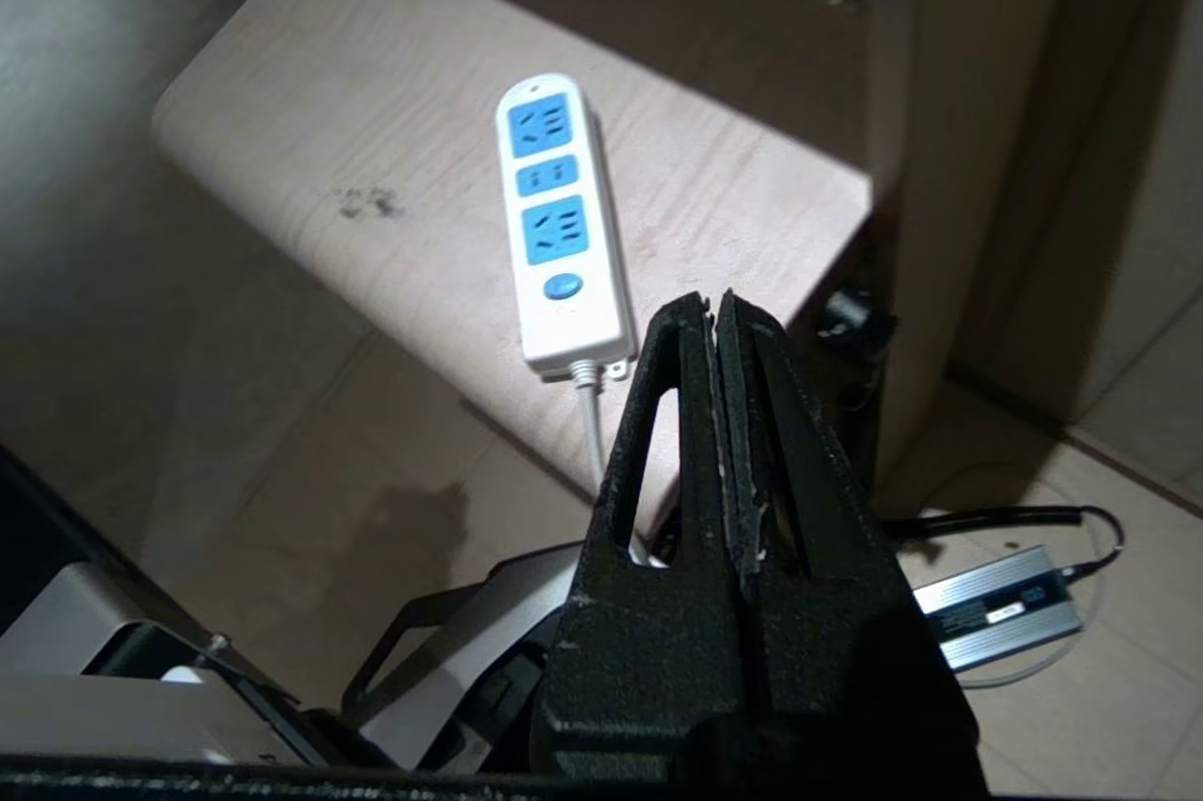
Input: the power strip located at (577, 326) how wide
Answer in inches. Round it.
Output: 2 in.
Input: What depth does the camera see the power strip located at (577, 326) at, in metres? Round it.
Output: 0.39 m.
